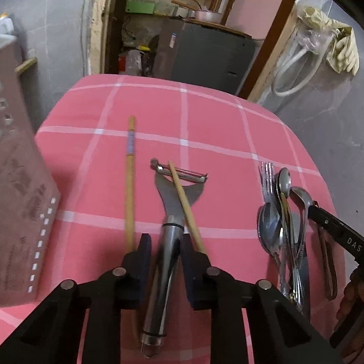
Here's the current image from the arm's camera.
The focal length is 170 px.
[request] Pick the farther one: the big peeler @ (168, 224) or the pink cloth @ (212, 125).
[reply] The pink cloth.
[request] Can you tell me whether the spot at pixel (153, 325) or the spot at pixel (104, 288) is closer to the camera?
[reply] The spot at pixel (104, 288).
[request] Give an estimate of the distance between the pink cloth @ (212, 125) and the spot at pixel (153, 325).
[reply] 9.1 in.
